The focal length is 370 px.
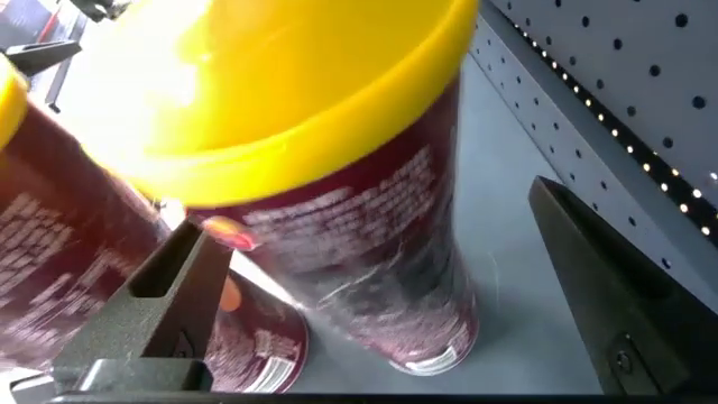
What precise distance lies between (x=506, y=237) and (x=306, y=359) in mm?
152

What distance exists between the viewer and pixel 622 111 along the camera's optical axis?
0.197 metres

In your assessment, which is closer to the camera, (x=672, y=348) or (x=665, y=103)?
(x=672, y=348)

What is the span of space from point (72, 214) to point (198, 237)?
33 millimetres

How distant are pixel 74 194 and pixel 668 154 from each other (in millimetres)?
245

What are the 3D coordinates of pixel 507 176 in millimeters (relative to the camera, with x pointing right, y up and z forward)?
(106, 17, 258)

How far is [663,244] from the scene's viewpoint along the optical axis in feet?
0.577

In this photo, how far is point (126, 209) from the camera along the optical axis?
0.383 ft

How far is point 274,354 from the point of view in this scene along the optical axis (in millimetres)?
201

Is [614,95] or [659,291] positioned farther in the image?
[614,95]

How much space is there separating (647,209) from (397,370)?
0.161 m

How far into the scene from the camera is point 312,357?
23.9 cm

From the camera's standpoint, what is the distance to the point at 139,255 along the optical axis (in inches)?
4.61

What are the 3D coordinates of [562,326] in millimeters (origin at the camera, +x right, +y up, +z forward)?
(114, -69, 202)

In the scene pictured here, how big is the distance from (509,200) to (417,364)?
13.1cm

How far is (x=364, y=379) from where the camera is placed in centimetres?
22.5

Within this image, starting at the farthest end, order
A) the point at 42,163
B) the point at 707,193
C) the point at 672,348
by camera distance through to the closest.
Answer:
1. the point at 707,193
2. the point at 42,163
3. the point at 672,348

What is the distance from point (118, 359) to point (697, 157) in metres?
0.229

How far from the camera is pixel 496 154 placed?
271 millimetres

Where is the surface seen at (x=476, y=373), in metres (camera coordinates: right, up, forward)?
(0.067, -0.096, 0.204)

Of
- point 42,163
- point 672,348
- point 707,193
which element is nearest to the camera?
point 672,348

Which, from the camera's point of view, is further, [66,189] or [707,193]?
[707,193]

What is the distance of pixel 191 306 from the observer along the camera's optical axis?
0.087 metres
